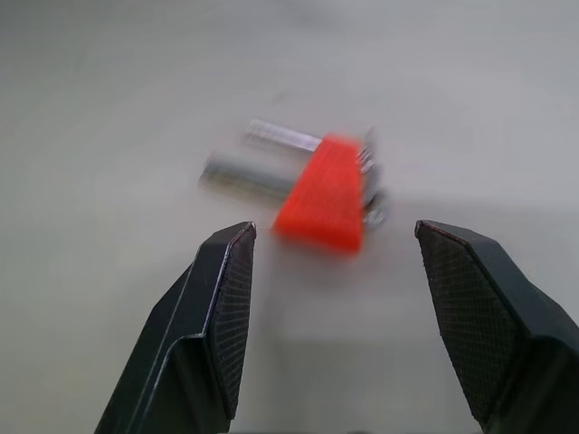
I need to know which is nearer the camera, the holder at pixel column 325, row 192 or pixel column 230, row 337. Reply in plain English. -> Between the holder at pixel column 325, row 192 and pixel column 230, row 337, the lens is nearest to pixel column 230, row 337.
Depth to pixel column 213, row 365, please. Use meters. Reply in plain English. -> The depth of pixel column 213, row 365 is 0.062m.
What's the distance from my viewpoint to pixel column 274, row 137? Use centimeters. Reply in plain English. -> In this image, the depth of pixel column 274, row 137 is roughly 15.9cm.
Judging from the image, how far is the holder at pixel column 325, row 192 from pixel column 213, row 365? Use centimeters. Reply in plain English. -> The direct distance between the holder at pixel column 325, row 192 and pixel column 213, row 365 works out to 7.8cm.
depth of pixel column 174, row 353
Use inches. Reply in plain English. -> The distance from the camera to pixel column 174, row 353 is 2.3in.
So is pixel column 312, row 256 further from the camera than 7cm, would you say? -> yes
